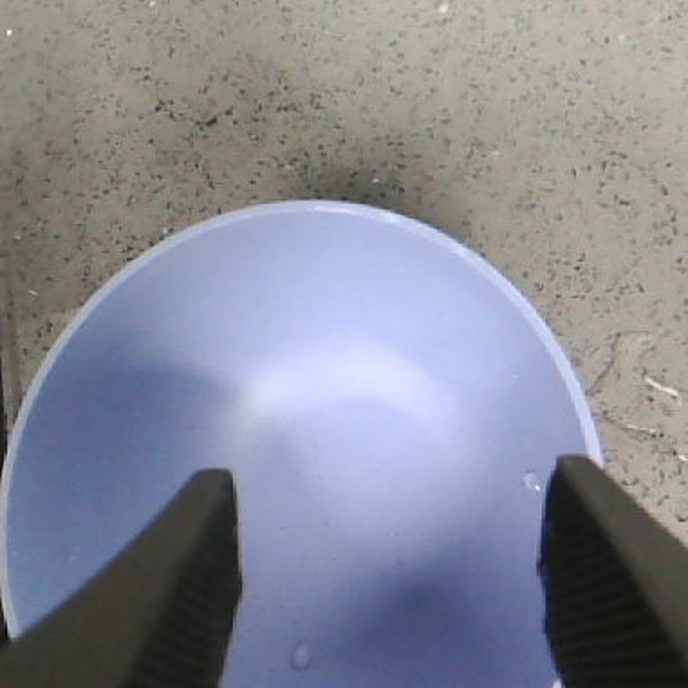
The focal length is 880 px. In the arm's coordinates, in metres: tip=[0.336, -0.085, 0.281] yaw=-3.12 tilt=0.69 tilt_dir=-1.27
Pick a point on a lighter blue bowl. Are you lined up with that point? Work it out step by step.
Lighter blue bowl: pixel (327, 351)
Spot straight below the gripper: (512, 539)
Error right in the picture ≈ -0.058 m
Error up in the picture ≈ 0.061 m
Picture right, in the arm's axes = (cos(yaw), sin(yaw)) = (cos(-3.12), sin(-3.12)) = (-1.000, -0.022)
Picture up, in the arm's axes = (-sin(yaw), cos(yaw)) = (0.022, -1.000)
Move = error right * picture right + error up * picture up = -0.058 * (-1.000, -0.022) + 0.061 * (0.022, -1.000) = (0.059, -0.060) m
New position = tip + move = (0.336, -0.085) + (0.059, -0.060) = (0.395, -0.145) m
Distance to move = sqrt(0.059^2 + (-0.060)^2) = 0.084 m
Lined up (within 0.02 m)? 0.084 >= 0.02, so no
